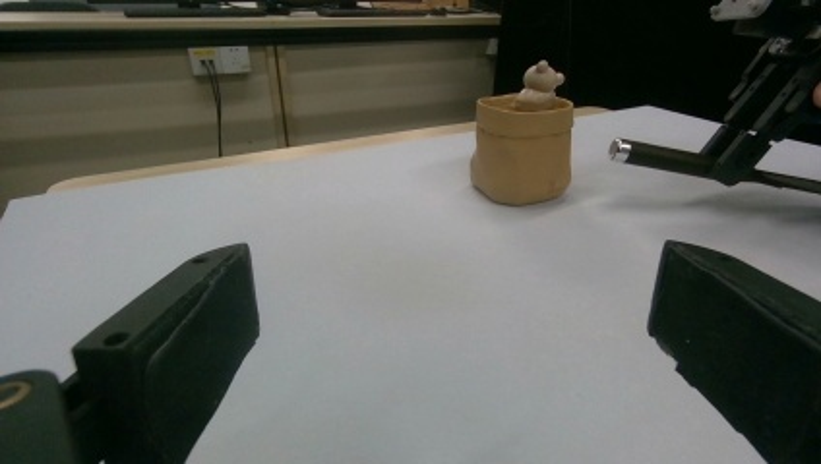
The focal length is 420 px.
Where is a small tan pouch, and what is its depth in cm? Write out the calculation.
Pixel: (519, 161)
Edges: (477, 148), (570, 151)
Apparent span = √((570 - 477)² + (151 - 148)²) = 93 px
Real span ≈ 7.4 cm
Depth = focal length · real span / apparent span = 420 · 7.4 / 93 = 33.4 cm
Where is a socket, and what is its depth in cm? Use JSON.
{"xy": [229, 57], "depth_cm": 128.4}
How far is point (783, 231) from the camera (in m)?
0.32
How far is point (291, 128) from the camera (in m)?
1.49
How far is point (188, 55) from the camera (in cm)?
124.4
